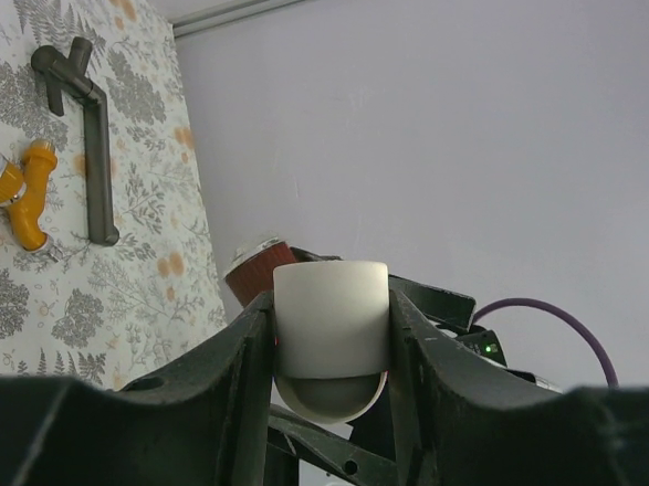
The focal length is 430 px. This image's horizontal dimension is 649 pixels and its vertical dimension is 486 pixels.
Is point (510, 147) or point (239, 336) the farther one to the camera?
point (510, 147)

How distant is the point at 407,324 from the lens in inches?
4.35

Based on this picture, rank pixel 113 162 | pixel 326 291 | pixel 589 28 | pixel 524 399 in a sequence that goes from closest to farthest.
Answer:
pixel 524 399 → pixel 326 291 → pixel 113 162 → pixel 589 28

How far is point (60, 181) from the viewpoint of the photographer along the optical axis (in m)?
0.46

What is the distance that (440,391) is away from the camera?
0.07 m

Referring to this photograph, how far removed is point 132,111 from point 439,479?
0.67 meters

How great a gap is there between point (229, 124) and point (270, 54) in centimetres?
15.7

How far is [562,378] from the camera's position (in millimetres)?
748

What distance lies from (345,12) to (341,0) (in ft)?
0.09

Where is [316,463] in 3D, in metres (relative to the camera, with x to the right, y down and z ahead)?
(-0.005, 0.131, 0.255)

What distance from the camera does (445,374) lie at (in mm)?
77

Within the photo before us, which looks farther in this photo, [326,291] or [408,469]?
[326,291]

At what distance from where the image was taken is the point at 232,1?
83.0 centimetres

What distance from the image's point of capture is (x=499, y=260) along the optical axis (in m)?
0.77

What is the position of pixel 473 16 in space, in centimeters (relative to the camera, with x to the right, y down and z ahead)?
(27.7, -42.2, 79.1)

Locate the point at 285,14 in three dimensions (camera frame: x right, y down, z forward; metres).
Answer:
(-0.075, -0.446, 0.845)

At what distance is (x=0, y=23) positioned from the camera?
0.42 metres

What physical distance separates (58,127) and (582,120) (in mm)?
806

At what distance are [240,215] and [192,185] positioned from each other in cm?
11.4

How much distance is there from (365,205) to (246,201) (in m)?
0.23

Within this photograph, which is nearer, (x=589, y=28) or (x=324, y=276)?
(x=324, y=276)

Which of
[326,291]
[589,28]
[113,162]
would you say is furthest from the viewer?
[589,28]

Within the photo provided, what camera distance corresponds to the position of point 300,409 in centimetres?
13.1
